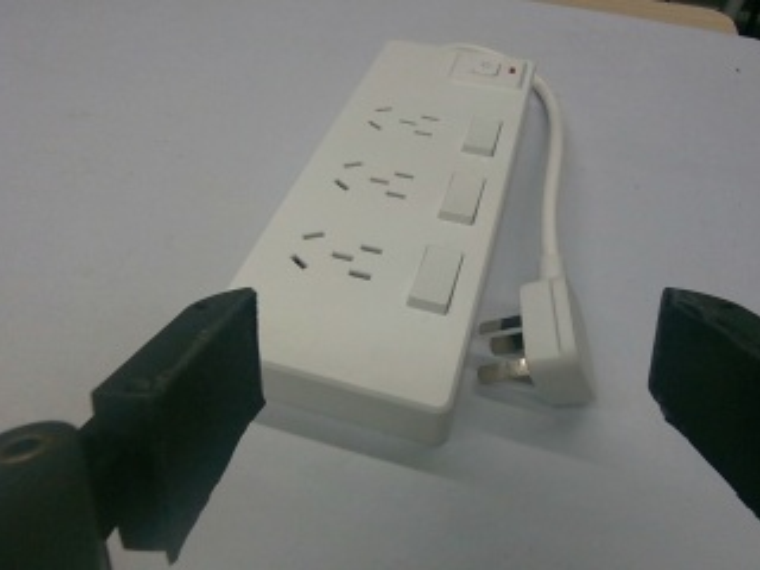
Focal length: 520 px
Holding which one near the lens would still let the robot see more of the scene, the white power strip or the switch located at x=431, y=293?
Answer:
the switch
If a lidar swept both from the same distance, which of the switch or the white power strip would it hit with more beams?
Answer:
the white power strip
